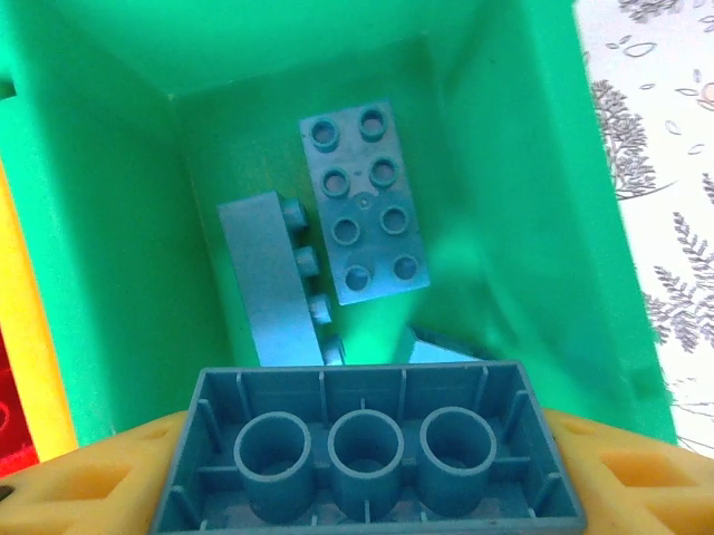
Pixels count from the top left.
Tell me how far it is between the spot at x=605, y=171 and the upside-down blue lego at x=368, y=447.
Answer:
3.0 inches
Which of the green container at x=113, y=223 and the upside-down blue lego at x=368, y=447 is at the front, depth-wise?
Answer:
The upside-down blue lego
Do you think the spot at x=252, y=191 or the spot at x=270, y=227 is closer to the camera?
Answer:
The spot at x=270, y=227
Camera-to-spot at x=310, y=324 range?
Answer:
5.3 inches
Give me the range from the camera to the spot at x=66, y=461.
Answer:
2.8 inches
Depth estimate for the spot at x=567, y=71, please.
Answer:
3.6 inches
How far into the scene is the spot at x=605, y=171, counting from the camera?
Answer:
3.7 inches
